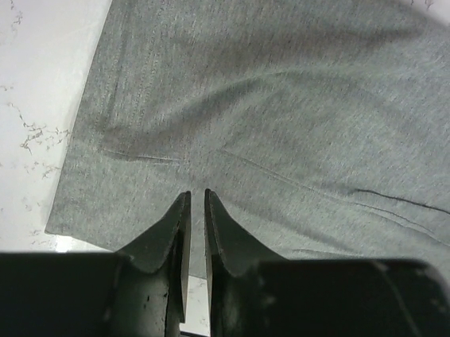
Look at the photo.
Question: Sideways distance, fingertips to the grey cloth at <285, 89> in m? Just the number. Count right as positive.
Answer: 0.063

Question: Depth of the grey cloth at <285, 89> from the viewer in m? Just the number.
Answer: 0.224

